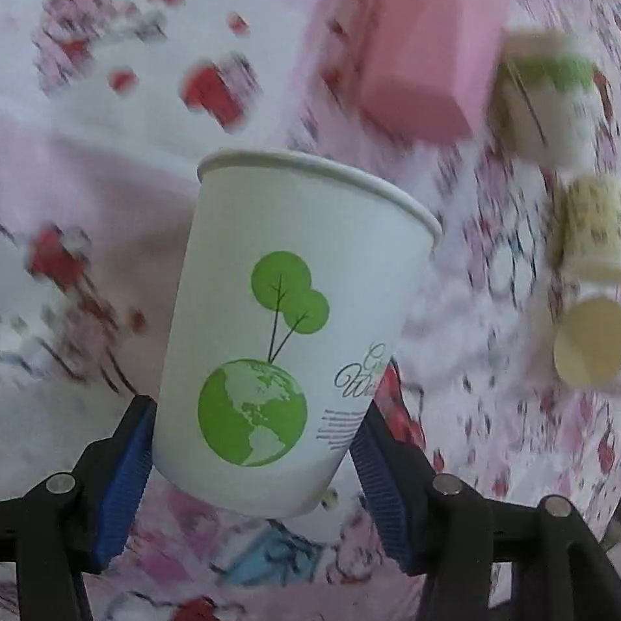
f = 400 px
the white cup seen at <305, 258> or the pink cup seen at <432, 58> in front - the white cup
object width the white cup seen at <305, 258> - 53 mm
